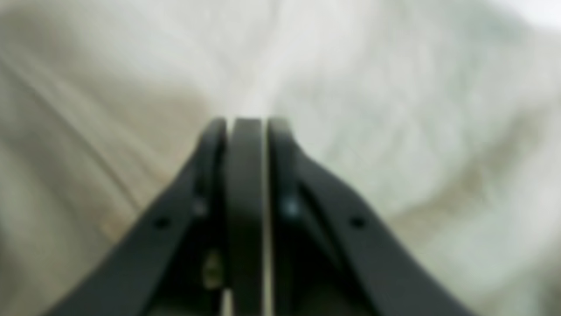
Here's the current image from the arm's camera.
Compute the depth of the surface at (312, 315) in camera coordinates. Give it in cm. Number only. 9.0
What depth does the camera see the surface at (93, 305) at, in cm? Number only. 6.4
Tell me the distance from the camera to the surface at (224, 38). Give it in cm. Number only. 17.3
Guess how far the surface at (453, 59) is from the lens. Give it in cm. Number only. 16.3
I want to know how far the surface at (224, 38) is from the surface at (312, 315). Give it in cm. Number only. 11.3
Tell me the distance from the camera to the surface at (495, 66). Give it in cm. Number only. 16.2
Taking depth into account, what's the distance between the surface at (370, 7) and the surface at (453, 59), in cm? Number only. 3.3
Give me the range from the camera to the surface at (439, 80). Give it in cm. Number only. 16.3
